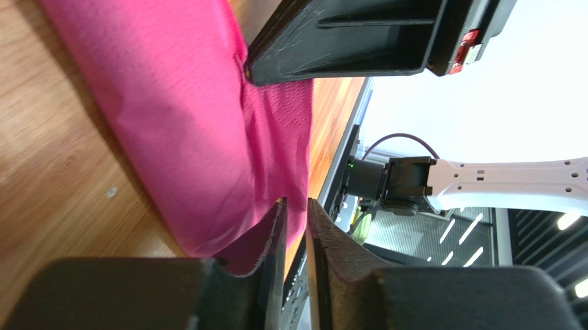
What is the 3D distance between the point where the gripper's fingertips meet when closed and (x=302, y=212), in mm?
10

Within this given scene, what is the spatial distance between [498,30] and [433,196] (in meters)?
0.32

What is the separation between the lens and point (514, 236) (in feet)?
13.98

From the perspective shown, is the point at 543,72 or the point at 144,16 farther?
the point at 543,72

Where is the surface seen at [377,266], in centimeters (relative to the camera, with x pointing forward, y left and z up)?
(7.4, -2.0, -2.4)

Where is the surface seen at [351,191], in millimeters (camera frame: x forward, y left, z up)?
(495, -88, -40)

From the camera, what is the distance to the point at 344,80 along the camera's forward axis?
0.37 meters

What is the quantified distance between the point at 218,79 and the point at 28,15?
53mm

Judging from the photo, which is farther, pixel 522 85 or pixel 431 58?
pixel 522 85

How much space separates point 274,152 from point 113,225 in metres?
0.08

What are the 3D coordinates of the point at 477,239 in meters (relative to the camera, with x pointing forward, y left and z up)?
(4.415, -2.685, -1.077)

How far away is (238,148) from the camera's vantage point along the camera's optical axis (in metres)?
0.12

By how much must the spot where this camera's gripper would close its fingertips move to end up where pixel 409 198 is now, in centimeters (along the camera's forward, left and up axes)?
(28.7, -16.5, -2.6)

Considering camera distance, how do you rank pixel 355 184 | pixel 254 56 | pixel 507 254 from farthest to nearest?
pixel 507 254, pixel 355 184, pixel 254 56

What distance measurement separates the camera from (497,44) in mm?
561

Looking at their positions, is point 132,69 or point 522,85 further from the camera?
point 522,85

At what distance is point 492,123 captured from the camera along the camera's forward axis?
0.68 meters

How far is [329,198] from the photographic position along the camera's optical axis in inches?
17.29

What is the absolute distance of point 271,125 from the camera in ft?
0.46

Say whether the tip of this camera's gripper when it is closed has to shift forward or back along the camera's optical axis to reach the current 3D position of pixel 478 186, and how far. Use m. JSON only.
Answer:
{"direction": "forward", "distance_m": 0.232}

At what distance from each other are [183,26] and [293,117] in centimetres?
6.6

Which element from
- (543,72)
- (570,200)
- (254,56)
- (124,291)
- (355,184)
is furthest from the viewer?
(543,72)

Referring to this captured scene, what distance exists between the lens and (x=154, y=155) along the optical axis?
0.285 ft

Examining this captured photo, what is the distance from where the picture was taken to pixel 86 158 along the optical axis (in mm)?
74

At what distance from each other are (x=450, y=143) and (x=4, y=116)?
0.84 meters

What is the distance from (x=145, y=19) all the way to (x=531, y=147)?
0.86m

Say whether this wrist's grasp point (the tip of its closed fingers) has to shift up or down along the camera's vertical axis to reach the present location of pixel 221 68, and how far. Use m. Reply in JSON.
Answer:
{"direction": "up", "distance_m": 0.054}
